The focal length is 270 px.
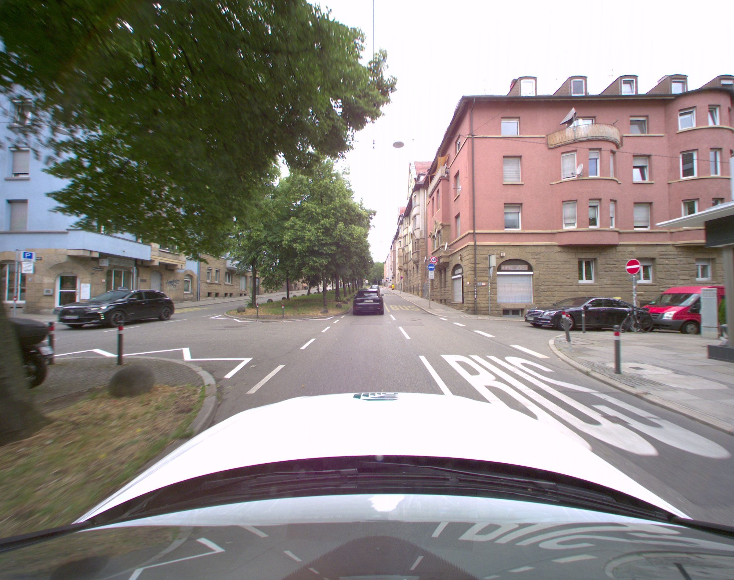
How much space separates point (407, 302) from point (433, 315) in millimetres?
11241

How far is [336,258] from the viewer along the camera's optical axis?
18.7 m

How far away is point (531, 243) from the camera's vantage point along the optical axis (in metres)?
18.3

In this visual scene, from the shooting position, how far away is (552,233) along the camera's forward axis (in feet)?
60.7

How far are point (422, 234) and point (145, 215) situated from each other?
35334 mm

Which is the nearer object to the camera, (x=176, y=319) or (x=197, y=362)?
(x=197, y=362)

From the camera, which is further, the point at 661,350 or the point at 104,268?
the point at 104,268

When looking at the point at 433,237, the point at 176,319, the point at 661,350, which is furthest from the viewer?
the point at 433,237

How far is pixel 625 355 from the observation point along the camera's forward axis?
622cm

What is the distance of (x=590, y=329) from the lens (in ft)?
39.6

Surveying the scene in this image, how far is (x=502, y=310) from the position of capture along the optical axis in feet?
59.8

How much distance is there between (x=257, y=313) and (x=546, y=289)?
1897cm

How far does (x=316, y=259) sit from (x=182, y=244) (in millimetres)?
12249

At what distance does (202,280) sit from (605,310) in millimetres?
33485

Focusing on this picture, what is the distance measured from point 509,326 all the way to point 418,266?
28.4 m

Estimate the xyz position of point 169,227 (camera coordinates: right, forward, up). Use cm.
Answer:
(-330, 446, 97)

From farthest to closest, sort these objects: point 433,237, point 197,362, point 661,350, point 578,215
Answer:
point 433,237 > point 578,215 > point 661,350 > point 197,362

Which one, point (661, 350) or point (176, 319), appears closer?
point (661, 350)

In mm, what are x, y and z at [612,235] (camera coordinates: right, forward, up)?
(15496, 17703, 3378)

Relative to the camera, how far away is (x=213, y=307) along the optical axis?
2322 centimetres

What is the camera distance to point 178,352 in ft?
22.4

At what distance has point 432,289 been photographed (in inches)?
1189

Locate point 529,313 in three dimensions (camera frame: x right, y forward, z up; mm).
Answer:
(7110, 12417, -1122)
